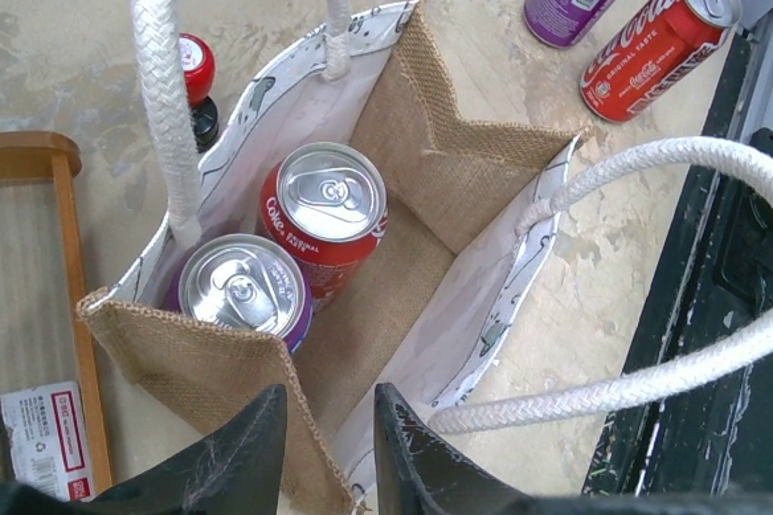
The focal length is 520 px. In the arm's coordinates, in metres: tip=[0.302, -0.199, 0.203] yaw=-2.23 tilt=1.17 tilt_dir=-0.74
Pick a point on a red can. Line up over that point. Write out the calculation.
Red can: pixel (686, 23)
Where the gripper would land: (278, 444)
Gap right in the picture ≈ 0.272 m
Gap up in the picture ≈ 0.297 m
Picture right, in the arm's axes = (cos(yaw), sin(yaw)) = (cos(-2.23), sin(-2.23)) = (-0.612, -0.790)
Picture up, in the arm's axes = (-sin(yaw), cos(yaw)) = (0.790, -0.612)
Move = gap right × picture right + gap up × picture up = 0.272 × (-0.612, -0.790) + 0.297 × (0.790, -0.612) = (0.068, -0.397) m
Target = tip + move = (0.302, -0.199) + (0.068, -0.397) = (0.370, -0.596) m
Length of the move = √(0.068² + (-0.397)²) = 0.403 m
Already lined up (within 0.02 m)? 0.403 ≥ 0.02, so no
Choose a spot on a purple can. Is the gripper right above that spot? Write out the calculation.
Purple can: pixel (241, 281)
Where the gripper would land: (278, 444)
Gap right in the picture ≈ -0.029 m
Gap up in the picture ≈ 0.060 m
Picture right, in the arm's axes = (cos(yaw), sin(yaw)) = (cos(-2.23), sin(-2.23)) = (-0.612, -0.790)
Picture up, in the arm's axes = (-sin(yaw), cos(yaw)) = (0.790, -0.612)
Move = gap right × picture right + gap up × picture up = -0.029 × (-0.612, -0.790) + 0.060 × (0.790, -0.612) = (0.065, -0.014) m
Target = tip + move = (0.302, -0.199) + (0.065, -0.014) = (0.367, -0.213) m
Length of the move = √(0.065² + (-0.014)²) = 0.066 m
Lined up (within 0.02 m)? 0.066 ≥ 0.02, so no
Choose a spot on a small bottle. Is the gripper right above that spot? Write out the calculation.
Small bottle: pixel (197, 58)
Where the gripper would land: (278, 444)
Gap right in the picture ≈ -0.065 m
Gap up in the picture ≈ 0.210 m
Picture right, in the arm's axes = (cos(yaw), sin(yaw)) = (cos(-2.23), sin(-2.23)) = (-0.612, -0.790)
Picture up, in the arm's axes = (-sin(yaw), cos(yaw)) = (0.790, -0.612)
Move = gap right × picture right + gap up × picture up = -0.065 × (-0.612, -0.790) + 0.210 × (0.790, -0.612) = (0.206, -0.077) m
Target = tip + move = (0.302, -0.199) + (0.206, -0.077) = (0.508, -0.276) m
Length of the move = √(0.206² + (-0.077)²) = 0.220 m
Lined up (within 0.02 m)? 0.220 ≥ 0.02, so no
